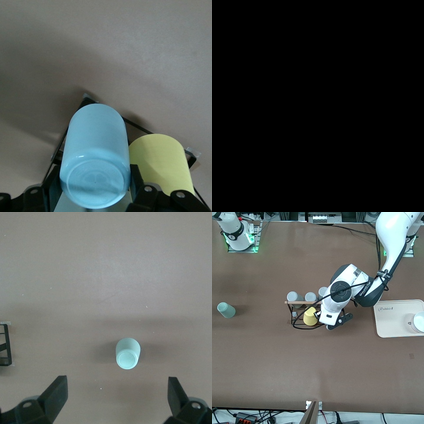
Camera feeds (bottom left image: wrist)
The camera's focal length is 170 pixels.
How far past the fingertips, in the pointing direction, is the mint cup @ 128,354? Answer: 26 centimetres.
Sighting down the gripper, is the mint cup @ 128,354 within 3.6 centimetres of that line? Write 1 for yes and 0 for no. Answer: 0
